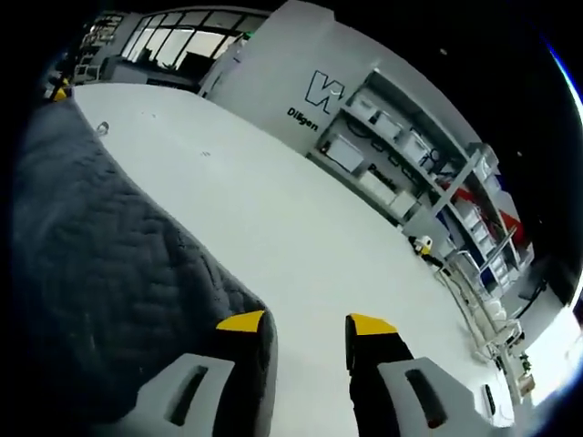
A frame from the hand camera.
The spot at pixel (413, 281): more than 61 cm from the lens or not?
no
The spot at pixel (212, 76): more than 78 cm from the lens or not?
yes
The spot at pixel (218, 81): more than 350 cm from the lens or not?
no
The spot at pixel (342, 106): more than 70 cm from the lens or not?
yes
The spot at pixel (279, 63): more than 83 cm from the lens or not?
yes
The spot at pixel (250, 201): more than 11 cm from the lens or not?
yes
